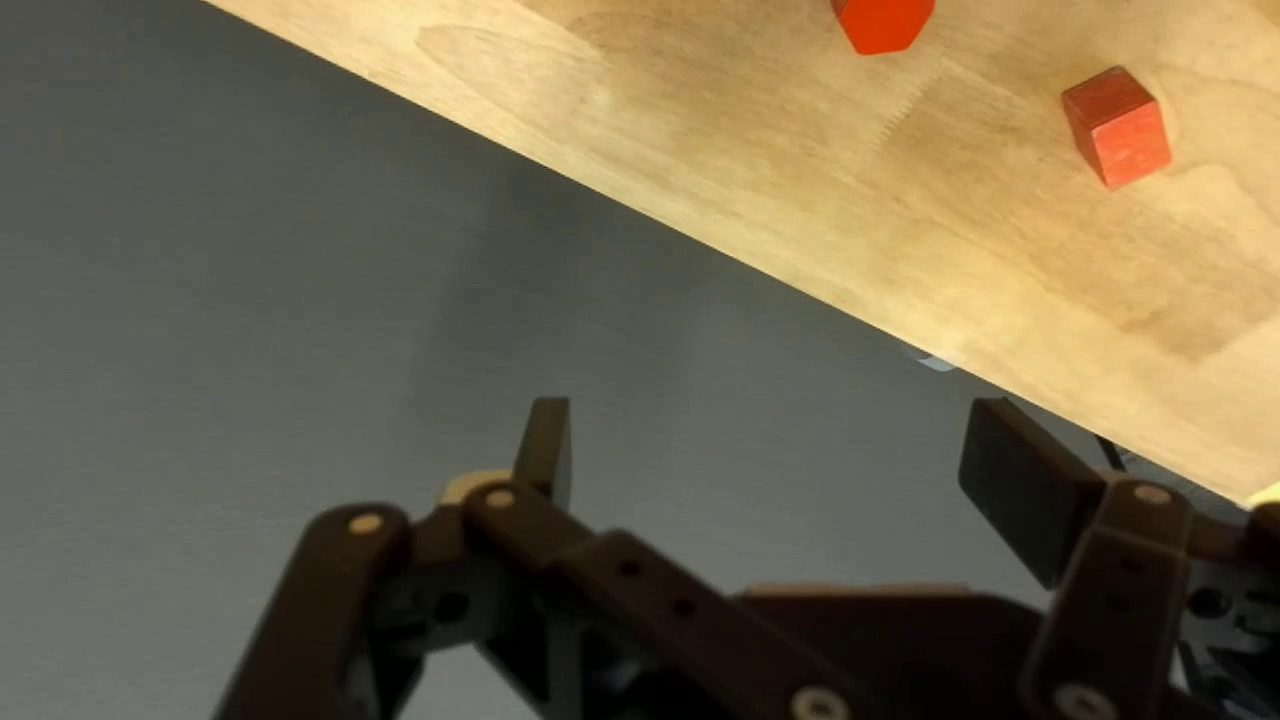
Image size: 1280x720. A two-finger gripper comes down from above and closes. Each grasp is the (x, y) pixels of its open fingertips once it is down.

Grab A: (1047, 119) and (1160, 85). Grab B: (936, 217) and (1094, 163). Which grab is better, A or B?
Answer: A

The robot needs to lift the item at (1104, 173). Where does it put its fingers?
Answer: [[1049, 144], [1164, 91]]

